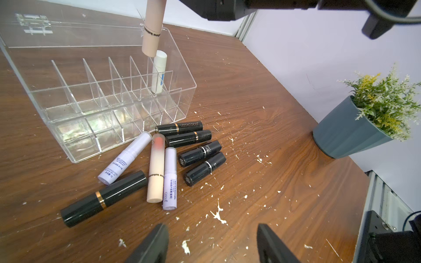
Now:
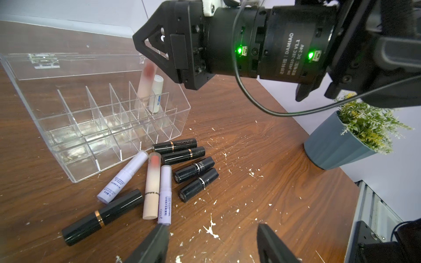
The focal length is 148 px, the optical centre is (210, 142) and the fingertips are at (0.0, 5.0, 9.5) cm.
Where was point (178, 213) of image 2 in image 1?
[183, 197]
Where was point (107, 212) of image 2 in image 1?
[109, 193]
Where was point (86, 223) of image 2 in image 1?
[87, 204]
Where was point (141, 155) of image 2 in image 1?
[144, 136]
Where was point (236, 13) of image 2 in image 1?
out of view
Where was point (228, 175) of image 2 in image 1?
[236, 160]
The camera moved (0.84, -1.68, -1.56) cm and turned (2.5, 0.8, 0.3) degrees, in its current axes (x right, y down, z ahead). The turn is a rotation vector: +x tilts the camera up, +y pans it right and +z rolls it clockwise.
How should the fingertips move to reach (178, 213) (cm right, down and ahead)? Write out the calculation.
In image 1: (183, 197)
Lens distortion: small
Without the rotation = (183, 197) rotated by (-2.5, -0.8, -0.3) degrees = (181, 205)
Parallax in y = 205 − 213 = -8 px, too small to triangulate
Depth by eye ≈ 22.0 cm
Right of the camera ≈ -4.8 cm
Down from the camera ≈ 9.8 cm
Offset = (right, down, depth) − fingertips = (-4.8, 9.8, 22.0) − (0.0, 5.0, 9.5) = (-4.8, 4.8, 12.5) cm
If I closed now, would that point be between the fingertips? no
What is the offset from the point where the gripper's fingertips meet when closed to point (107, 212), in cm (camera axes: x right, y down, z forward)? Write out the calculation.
In image 1: (109, 193)
Lens distortion: small, but non-square pixels can throw off triangulation
Depth by eye ≈ 17.3 cm
Right of the camera ≈ -12.1 cm
Down from the camera ≈ 7.6 cm
Offset = (right, down, depth) − fingertips = (-12.1, 7.6, 17.3) − (0.0, 5.0, 9.5) = (-12.1, 2.6, 7.8) cm
If I closed now, would that point be between the fingertips? no
